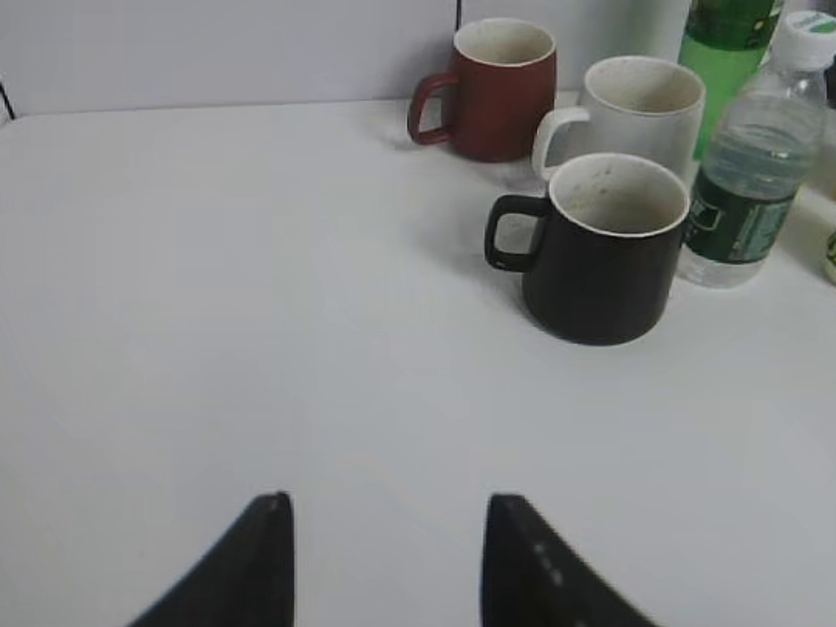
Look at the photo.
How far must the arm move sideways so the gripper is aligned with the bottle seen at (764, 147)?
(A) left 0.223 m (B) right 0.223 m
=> B
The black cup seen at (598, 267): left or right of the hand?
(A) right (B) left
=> A
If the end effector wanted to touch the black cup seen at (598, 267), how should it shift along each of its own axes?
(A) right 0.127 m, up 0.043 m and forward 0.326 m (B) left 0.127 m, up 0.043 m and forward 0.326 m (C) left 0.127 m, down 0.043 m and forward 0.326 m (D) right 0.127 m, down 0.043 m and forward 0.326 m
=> D
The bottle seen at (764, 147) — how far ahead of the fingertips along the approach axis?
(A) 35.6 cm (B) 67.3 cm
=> A
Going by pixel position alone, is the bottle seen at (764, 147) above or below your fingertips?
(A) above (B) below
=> A
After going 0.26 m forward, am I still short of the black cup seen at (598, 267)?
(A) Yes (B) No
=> A
